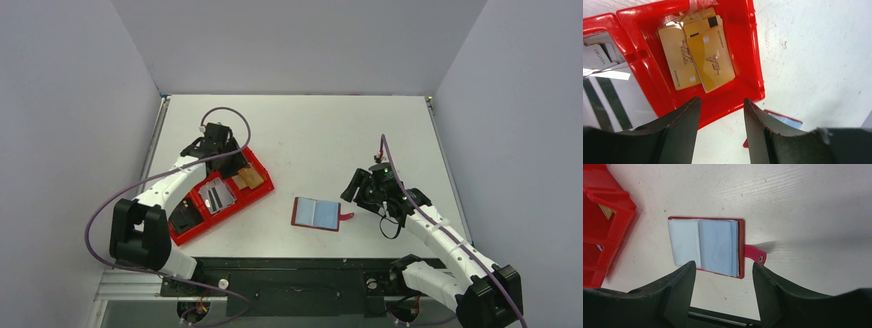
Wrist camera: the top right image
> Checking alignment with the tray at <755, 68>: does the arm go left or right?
right
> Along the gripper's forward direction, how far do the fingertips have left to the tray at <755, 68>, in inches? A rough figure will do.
2
